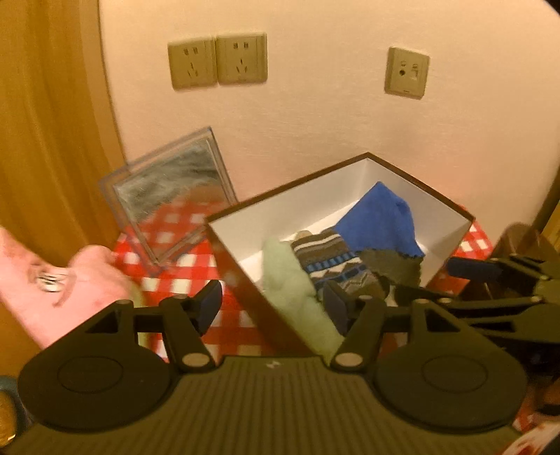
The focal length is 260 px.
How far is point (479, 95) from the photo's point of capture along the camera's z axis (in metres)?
0.373

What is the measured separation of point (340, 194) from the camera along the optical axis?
480mm

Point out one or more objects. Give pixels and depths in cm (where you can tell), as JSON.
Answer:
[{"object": "dark olive cloth", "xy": [392, 266], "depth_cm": 38.1}, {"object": "orange curtain", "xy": [46, 123]}, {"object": "blue cloth", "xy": [382, 217], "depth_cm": 39.9}]

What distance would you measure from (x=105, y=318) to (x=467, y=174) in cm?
68.9

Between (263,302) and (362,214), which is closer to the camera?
(263,302)

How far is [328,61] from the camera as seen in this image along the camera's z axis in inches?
14.75

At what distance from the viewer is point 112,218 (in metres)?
0.445

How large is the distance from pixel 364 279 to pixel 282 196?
0.555 ft

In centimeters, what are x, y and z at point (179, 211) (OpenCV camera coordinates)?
(-15.7, -1.8, 41.2)

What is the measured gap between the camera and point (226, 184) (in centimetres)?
47.7

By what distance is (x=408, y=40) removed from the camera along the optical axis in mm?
332

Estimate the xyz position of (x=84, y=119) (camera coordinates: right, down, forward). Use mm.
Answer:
(-322, -175, 333)

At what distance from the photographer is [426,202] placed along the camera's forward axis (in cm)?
40.0

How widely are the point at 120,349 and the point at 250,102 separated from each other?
445 mm

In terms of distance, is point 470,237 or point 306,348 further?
point 470,237

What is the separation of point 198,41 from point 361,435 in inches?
19.15

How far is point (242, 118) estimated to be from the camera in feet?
1.459

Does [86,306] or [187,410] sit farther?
[86,306]
